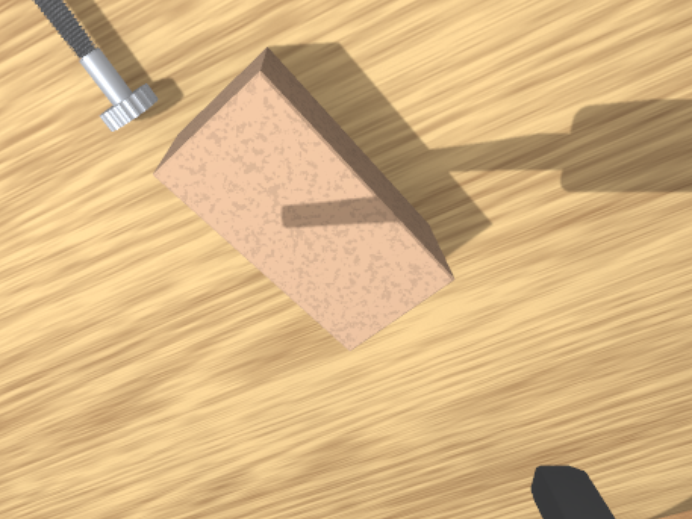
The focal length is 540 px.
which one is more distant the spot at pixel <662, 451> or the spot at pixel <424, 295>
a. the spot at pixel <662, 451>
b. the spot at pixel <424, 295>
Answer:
a
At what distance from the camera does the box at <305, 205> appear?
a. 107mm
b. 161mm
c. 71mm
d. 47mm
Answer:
b
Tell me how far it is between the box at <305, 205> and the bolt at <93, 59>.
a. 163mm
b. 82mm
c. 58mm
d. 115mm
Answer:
b
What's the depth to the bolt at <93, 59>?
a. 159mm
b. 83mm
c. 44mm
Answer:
a
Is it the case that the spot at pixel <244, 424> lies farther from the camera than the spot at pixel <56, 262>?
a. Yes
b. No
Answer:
a
